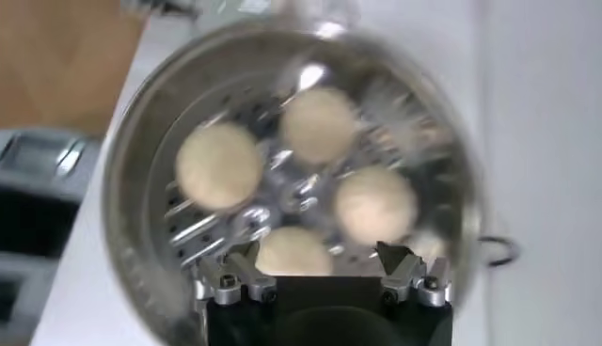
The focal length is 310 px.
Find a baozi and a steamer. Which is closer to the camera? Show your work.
Baozi: at (219, 165), depth ≈ 26.3 cm
Steamer: at (132, 150), depth ≈ 23.5 cm
Depths: 23.5 < 26.3
Answer: steamer
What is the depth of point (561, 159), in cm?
54.5
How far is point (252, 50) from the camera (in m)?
0.293
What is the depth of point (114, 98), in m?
1.206
